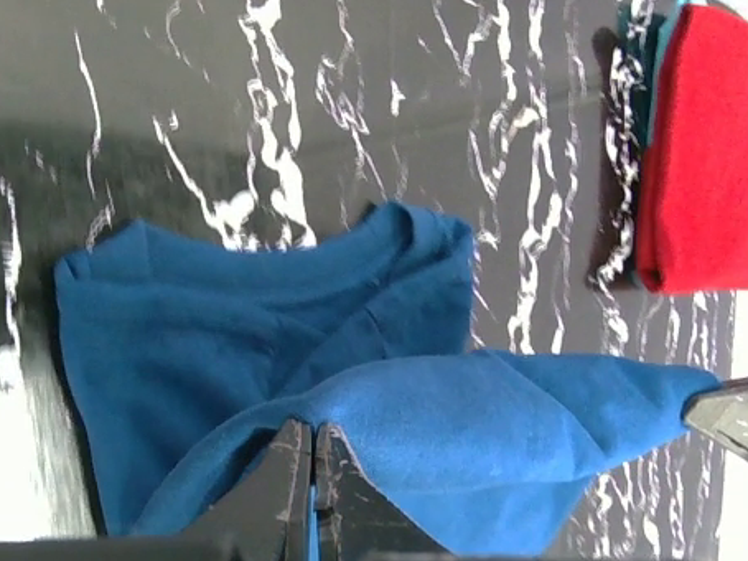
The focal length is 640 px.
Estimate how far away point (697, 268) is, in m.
0.493
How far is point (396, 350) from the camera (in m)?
0.316
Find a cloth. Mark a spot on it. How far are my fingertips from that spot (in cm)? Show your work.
Where the fingertips would meet: pixel (315, 439), depth ≈ 14.9 cm
Cloth: pixel (725, 155), depth ≈ 49.1 cm
Ahead = object depth − fingertip depth = 49.1 − 14.9 = 34.2 cm
Right of the fingertips ≈ 31.3 cm
Down from the fingertips ≈ -17.4 cm
Total distance = √(ahead² + right² + down²) = √(34.2² + 31.3² + (-17.4)²) = 49.5 cm
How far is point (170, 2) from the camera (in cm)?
24.4
